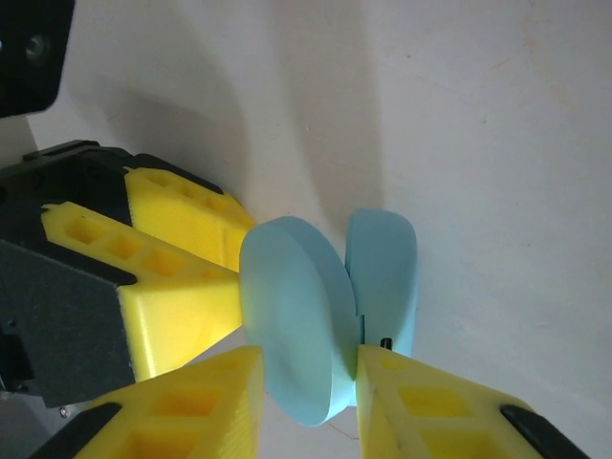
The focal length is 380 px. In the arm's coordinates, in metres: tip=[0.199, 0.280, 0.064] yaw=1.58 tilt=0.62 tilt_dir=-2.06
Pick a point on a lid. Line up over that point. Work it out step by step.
Lid: at (296, 316)
Where the gripper would land: (309, 363)
Error right in the image: about -0.003 m
Error up in the image: about 0.013 m
Image right, in the arm's axes = (cos(yaw), sin(yaw)) = (cos(1.58), sin(1.58)) = (-0.009, 1.000)
Image up, in the arm's axes = (-sin(yaw), cos(yaw)) = (-1.000, -0.009)
Move = error right * image right + error up * image up = -0.003 * (-0.009, 1.000) + 0.013 * (-1.000, -0.009) = (-0.013, -0.003) m
Goal = tip + move = (0.199, 0.280) + (-0.013, -0.003) = (0.186, 0.277) m
Distance to move = sqrt((-0.013)^2 + (-0.003)^2) = 0.013 m
Lined up before the move (within 0.02 m)? 0.013 < 0.02, so yes
